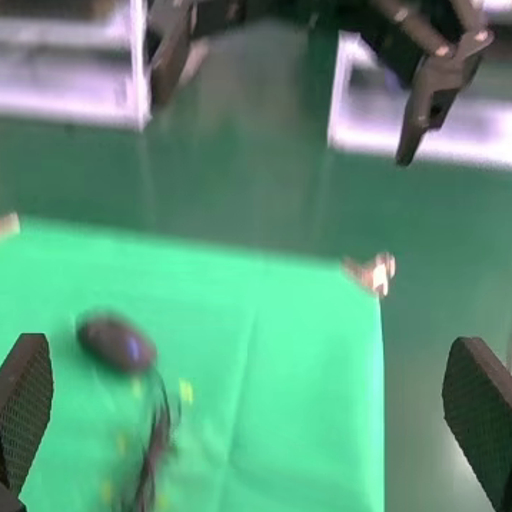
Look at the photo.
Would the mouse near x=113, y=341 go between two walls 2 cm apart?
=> No
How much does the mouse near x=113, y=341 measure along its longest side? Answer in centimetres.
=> Approximately 9.2 cm
